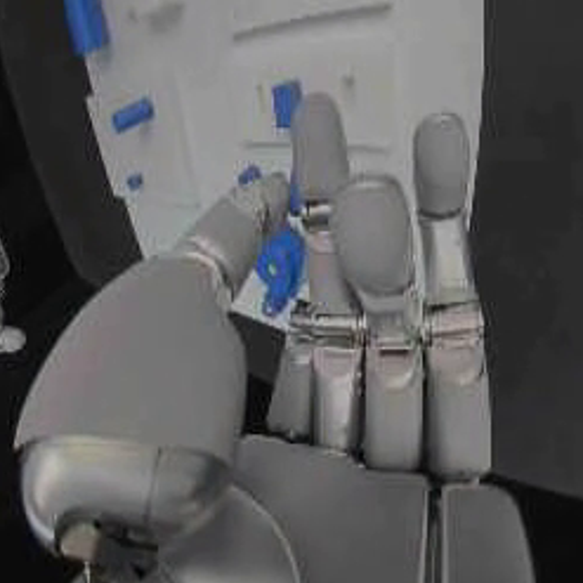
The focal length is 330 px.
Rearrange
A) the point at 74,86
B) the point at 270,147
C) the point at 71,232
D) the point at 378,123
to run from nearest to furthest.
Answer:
the point at 378,123, the point at 270,147, the point at 74,86, the point at 71,232

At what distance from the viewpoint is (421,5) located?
13.3cm

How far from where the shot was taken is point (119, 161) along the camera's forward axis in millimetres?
297

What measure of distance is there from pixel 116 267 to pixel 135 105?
11.87 inches

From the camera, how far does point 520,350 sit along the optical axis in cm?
20.6

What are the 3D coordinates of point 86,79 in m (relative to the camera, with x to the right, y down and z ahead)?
(-0.235, -0.194, 0.285)

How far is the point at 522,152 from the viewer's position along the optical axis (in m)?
0.15

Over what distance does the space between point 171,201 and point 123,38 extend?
0.14 m

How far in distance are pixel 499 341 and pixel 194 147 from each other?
273 mm

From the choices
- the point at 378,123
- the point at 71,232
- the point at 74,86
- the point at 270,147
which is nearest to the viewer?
the point at 378,123

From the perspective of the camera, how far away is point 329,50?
0.17 meters

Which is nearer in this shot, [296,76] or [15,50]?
[296,76]

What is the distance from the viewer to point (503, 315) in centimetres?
20.0

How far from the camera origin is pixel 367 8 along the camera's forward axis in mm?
142

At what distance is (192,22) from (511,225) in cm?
24.3

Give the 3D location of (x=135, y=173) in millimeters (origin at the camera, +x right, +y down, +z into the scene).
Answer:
(-159, -96, 293)

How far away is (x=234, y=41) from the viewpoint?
188mm

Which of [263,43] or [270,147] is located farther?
[270,147]

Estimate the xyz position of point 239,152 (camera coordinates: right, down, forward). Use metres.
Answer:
(-0.040, -0.086, 0.236)

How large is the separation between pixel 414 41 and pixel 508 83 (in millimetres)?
54

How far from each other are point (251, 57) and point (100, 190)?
0.30 meters

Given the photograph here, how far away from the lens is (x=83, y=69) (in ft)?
0.92

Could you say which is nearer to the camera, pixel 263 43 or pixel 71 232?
pixel 263 43
